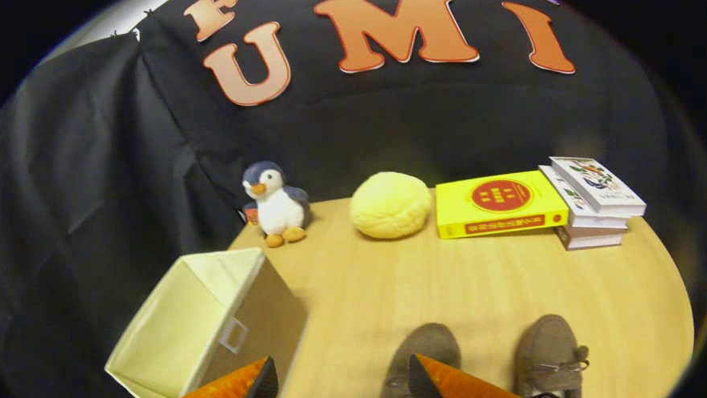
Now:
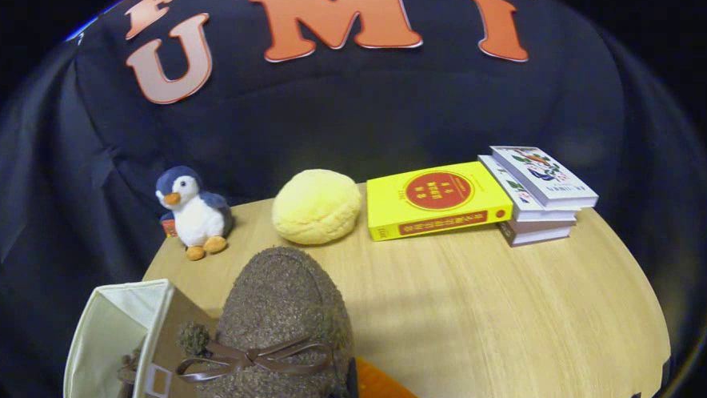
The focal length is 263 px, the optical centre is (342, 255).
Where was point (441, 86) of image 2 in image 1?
[502, 98]
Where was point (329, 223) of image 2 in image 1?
[402, 219]
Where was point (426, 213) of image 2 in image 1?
[490, 214]
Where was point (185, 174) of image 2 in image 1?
[271, 168]
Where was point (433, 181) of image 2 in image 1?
[497, 187]
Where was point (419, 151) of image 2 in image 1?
[480, 157]
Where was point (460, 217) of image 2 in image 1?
[520, 220]
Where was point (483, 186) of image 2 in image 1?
[542, 192]
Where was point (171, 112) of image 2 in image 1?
[252, 113]
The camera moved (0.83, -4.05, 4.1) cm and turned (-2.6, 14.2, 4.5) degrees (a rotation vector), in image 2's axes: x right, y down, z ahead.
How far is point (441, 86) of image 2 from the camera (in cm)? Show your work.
Same point in image 1: (502, 98)
Lens distortion: too large to triangulate
Estimated depth ≈ 45.3 cm
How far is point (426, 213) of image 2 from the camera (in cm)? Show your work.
Same point in image 1: (490, 214)
Lens distortion: too large to triangulate
Estimated depth ≈ 43.6 cm
